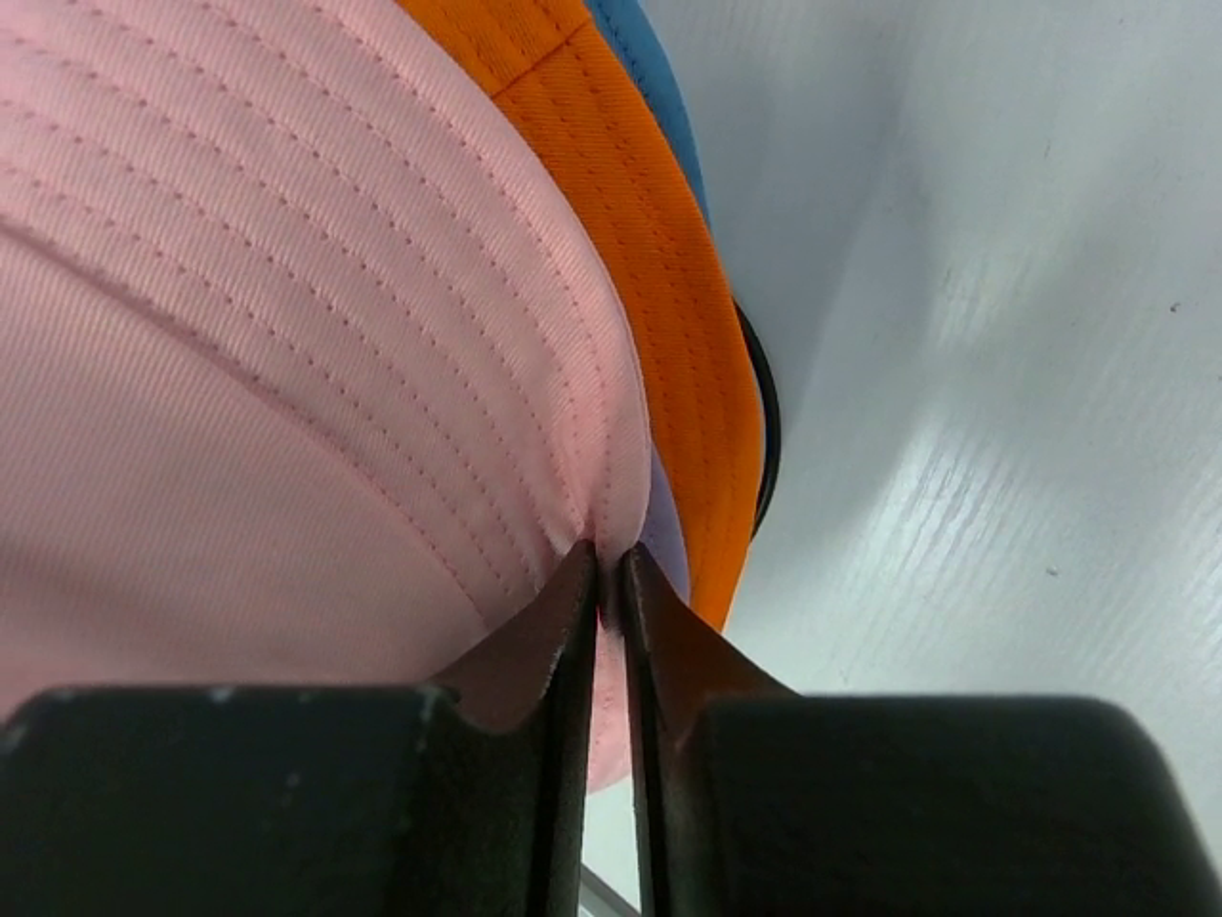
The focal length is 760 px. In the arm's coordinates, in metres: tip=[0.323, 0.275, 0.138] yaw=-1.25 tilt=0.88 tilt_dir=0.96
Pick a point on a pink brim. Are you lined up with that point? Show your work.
Pink brim: pixel (287, 287)
Going straight down, the gripper lands at: (673, 514)
Gap right in the image ~ -0.037 m
Gap up in the image ~ 0.050 m
Image right, in the arm's axes = (cos(yaw), sin(yaw)) = (cos(-1.25), sin(-1.25)) = (0.315, -0.949)
Image up, in the arm's axes = (-sin(yaw), cos(yaw)) = (0.949, 0.315)
Move = gap right * image right + gap up * image up = -0.037 * (0.315, -0.949) + 0.050 * (0.949, 0.315) = (0.036, 0.051) m
New position = tip + move = (0.323, 0.275) + (0.036, 0.051) = (0.359, 0.326) m
Length of the move = sqrt(0.036**2 + 0.051**2) = 0.062 m
Lined up (within 0.02 m)? 0.062 >= 0.02, so no
